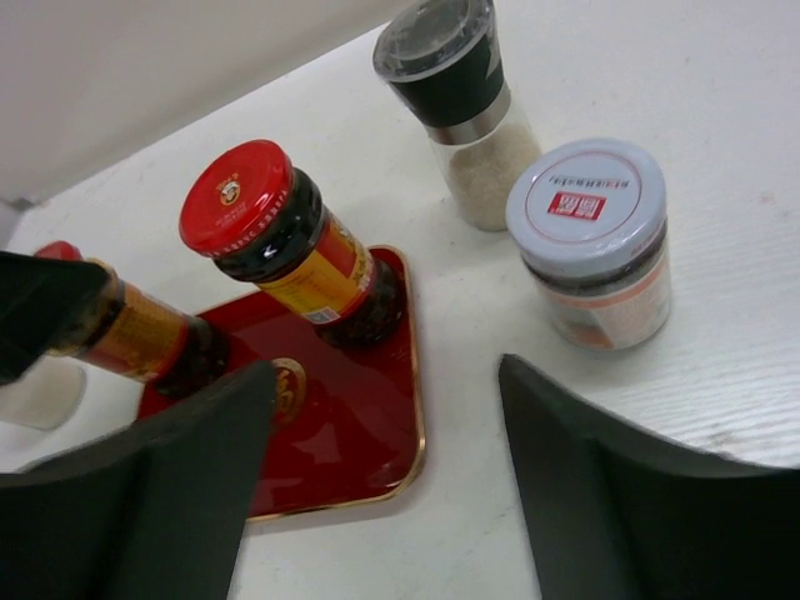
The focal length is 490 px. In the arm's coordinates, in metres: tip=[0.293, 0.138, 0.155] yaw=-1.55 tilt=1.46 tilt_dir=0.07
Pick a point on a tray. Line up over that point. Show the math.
Tray: pixel (363, 450)
Spot straight below the gripper: (516, 468)
Offset right in the image ≈ -0.090 m
Offset up in the image ≈ 0.021 m
Image right, in the arm's axes = (cos(yaw), sin(yaw)) = (cos(-1.55), sin(-1.55)) = (0.021, -1.000)
Image up, in the arm's axes = (-sin(yaw), cos(yaw)) = (1.000, 0.021)
Move = offset right × image right + offset up × image up = -0.090 × (0.021, -1.000) + 0.021 × (1.000, 0.021) = (0.019, 0.090) m
Target = tip + move = (0.293, 0.138) + (0.019, 0.090) = (0.312, 0.228) m
Length of the move = √(0.019² + 0.090²) = 0.092 m
Lined up to begin with (within 0.02 m)? 0.092 ≥ 0.02, so no
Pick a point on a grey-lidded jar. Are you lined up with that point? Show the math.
Grey-lidded jar: pixel (588, 206)
Spot straight below the gripper: (516, 468)
Offset right in the image ≈ 0.067 m
Offset up in the image ≈ 0.070 m
Image right, in the arm's axes = (cos(yaw), sin(yaw)) = (cos(-1.55), sin(-1.55)) = (0.021, -1.000)
Image up, in the arm's axes = (-sin(yaw), cos(yaw)) = (1.000, 0.021)
Move = offset right × image right + offset up × image up = 0.067 × (0.021, -1.000) + 0.070 × (1.000, 0.021) = (0.071, -0.066) m
Target = tip + move = (0.293, 0.138) + (0.071, -0.066) = (0.364, 0.072) m
Length of the move = √(0.071² + (-0.066)²) = 0.097 m
Lined up (within 0.02 m)? 0.097 ≥ 0.02, so no
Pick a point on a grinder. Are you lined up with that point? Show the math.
Grinder: pixel (458, 89)
Spot straight below the gripper: (516, 468)
Offset right in the image ≈ 0.028 m (measured in the arm's xy plane; from this camera angle, the point appears left of the landing spot)
Offset up in the image ≈ 0.144 m
Image right, in the arm's axes = (cos(yaw), sin(yaw)) = (cos(-1.55), sin(-1.55)) = (0.021, -1.000)
Image up, in the arm's axes = (-sin(yaw), cos(yaw)) = (1.000, 0.021)
Move = offset right × image right + offset up × image up = 0.028 × (0.021, -1.000) + 0.144 × (1.000, 0.021) = (0.145, -0.025) m
Target = tip + move = (0.293, 0.138) + (0.145, -0.025) = (0.438, 0.113) m
Length of the move = √(0.145² + (-0.025)²) = 0.147 m
Lined up (within 0.02 m)? 0.147 ≥ 0.02, so no
